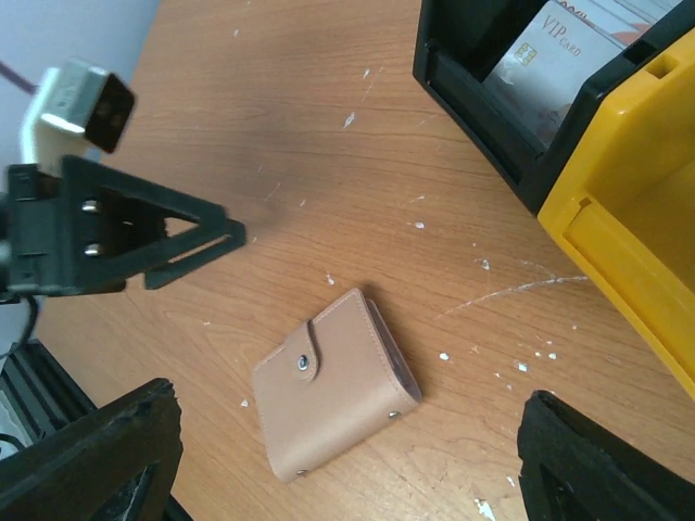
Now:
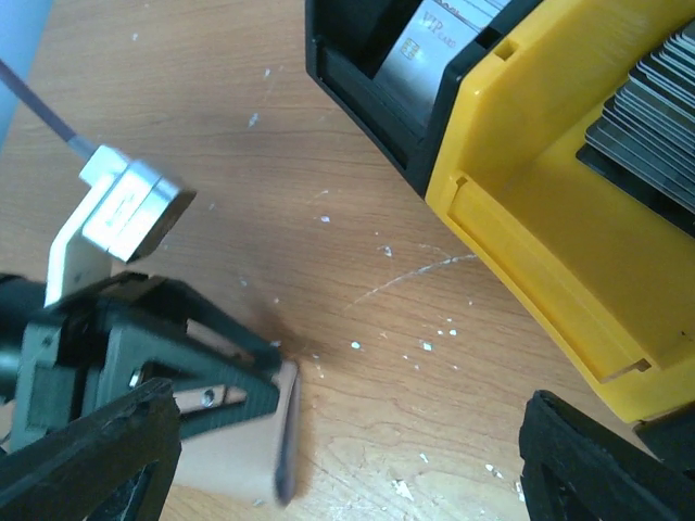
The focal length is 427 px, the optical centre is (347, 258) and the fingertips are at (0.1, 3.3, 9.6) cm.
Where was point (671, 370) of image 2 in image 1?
out of view
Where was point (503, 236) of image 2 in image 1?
[628, 264]
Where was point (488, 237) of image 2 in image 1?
[607, 262]
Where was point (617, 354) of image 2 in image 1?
out of view
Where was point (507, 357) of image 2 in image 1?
[614, 390]
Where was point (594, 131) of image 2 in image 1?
out of view
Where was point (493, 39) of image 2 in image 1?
[646, 54]
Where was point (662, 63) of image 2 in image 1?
out of view
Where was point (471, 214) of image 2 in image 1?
[591, 237]
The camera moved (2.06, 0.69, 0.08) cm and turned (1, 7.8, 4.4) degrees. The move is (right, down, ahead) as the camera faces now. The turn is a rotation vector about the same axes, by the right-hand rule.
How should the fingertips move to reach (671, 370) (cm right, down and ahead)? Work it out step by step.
Match in image 1: out of view, so can't triangulate
Estimated depth: about 12.4 cm
Right of the camera: about 9.6 cm
Down from the camera: about 3.3 cm
From the fingertips = (right, down, depth) - fingertips = (9.6, 3.3, 12.4) - (0.1, 3.3, 9.6) = (9.5, 0.0, 2.8) cm
Would closing now pinch that exact spot? no
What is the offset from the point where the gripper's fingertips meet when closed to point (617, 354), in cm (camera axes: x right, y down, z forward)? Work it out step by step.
Match in image 1: out of view, so can't triangulate
Estimated depth: about 14.3 cm
Right of the camera: about 9.2 cm
Down from the camera: about 3.3 cm
From the fingertips = (right, down, depth) - fingertips = (9.2, 3.3, 14.3) - (0.1, 3.3, 9.6) = (9.1, 0.0, 4.7) cm
Would closing now pinch that exact spot? no
